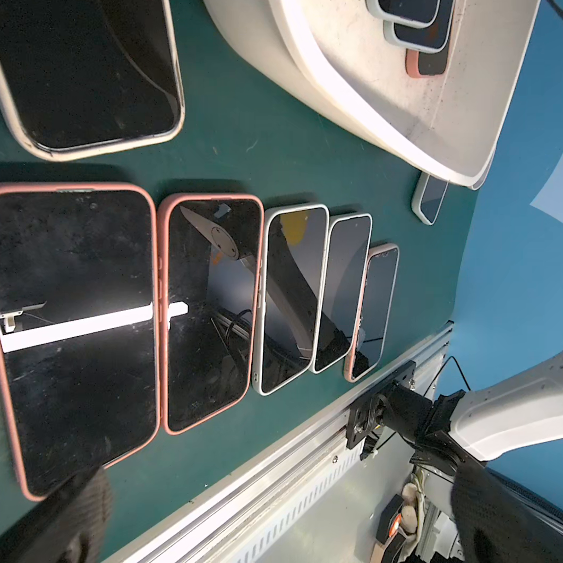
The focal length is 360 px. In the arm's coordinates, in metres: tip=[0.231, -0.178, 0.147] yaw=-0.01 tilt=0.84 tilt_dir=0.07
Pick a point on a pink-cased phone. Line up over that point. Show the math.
Pink-cased phone: at (8, 187)
Going straight down, the gripper lands at: (87, 307)
Offset right in the picture ~ -0.018 m
Offset up in the picture ~ 0.057 m
Picture right, in the arm's axes = (cos(yaw), sin(yaw)) = (cos(-0.01), sin(-0.01)) = (1.000, -0.010)
Picture up, in the arm's axes = (-sin(yaw), cos(yaw)) = (0.010, 1.000)
Move = offset right * picture right + offset up * picture up = -0.018 * (1.000, -0.010) + 0.057 * (0.010, 1.000) = (-0.017, 0.057) m
Target = tip + move = (0.231, -0.178) + (-0.017, 0.057) = (0.214, -0.121) m
Distance to move = sqrt((-0.017)**2 + 0.057**2) = 0.059 m
Lined up to begin with (within 0.02 m)? 0.059 >= 0.02, so no
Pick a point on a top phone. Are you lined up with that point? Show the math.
Top phone: at (64, 1)
Going straight down, the gripper lands at: (87, 307)
Offset right in the picture ~ 0.016 m (measured parallel to the ground, though from here the point appears left of the landing spot)
Offset up in the picture ~ 0.118 m
Picture right, in the arm's axes = (cos(yaw), sin(yaw)) = (cos(-0.01), sin(-0.01)) = (1.000, -0.010)
Picture up, in the arm's axes = (-sin(yaw), cos(yaw)) = (0.010, 1.000)
Move = offset right * picture right + offset up * picture up = 0.016 * (1.000, -0.010) + 0.118 * (0.010, 1.000) = (0.017, 0.118) m
Target = tip + move = (0.231, -0.178) + (0.017, 0.118) = (0.248, -0.060) m
Distance to move = sqrt(0.017**2 + 0.118**2) = 0.119 m
Lined up (within 0.02 m)? 0.119 >= 0.02, so no
